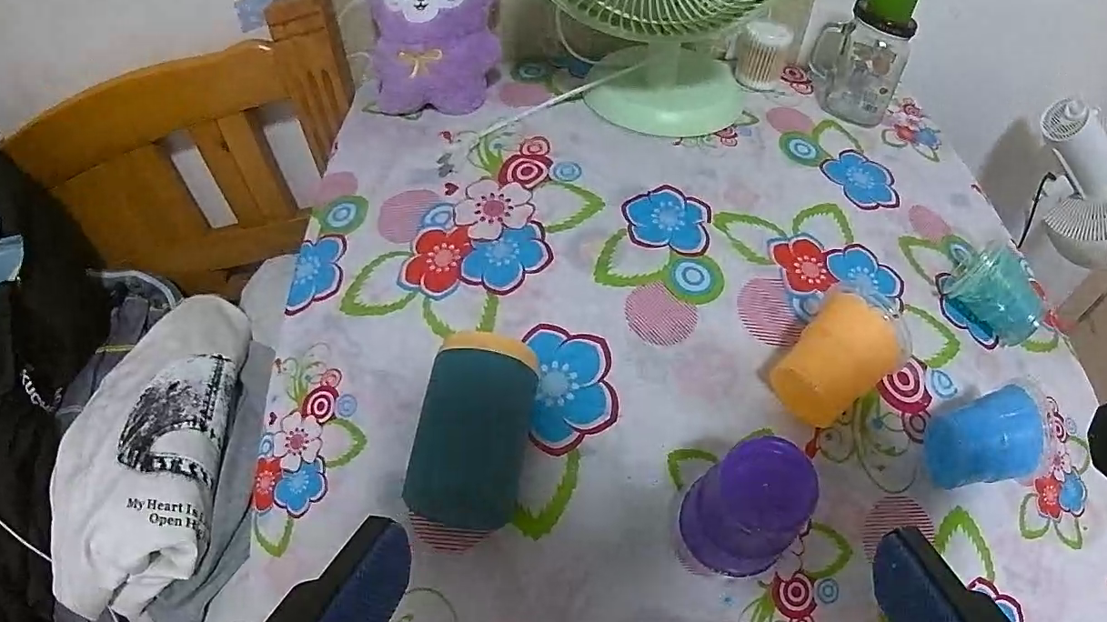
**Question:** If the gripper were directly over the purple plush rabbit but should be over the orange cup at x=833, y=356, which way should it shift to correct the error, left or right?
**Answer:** Right.

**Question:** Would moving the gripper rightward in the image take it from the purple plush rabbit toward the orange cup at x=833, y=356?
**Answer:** Yes.

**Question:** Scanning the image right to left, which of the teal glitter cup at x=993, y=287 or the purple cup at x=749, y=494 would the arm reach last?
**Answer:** The purple cup.

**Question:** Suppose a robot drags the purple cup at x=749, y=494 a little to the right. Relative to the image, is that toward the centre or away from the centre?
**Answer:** Away from the centre.

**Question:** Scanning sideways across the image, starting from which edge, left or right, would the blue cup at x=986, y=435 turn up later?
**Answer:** Left.

